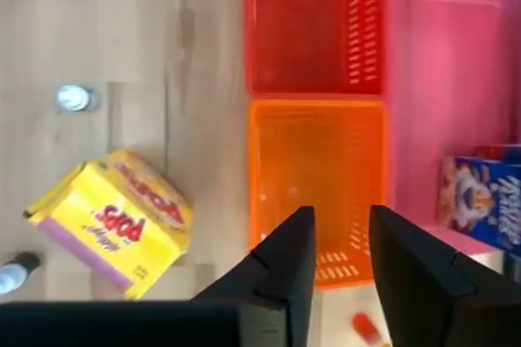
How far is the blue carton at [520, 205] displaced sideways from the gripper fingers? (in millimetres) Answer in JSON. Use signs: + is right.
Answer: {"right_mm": 151}
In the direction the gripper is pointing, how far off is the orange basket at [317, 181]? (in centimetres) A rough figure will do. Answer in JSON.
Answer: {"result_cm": 23}
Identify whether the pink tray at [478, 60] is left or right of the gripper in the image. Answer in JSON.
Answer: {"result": "right"}
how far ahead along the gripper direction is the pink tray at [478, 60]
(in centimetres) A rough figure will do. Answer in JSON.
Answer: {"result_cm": 31}
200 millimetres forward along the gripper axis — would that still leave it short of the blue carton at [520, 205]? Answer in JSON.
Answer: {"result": false}
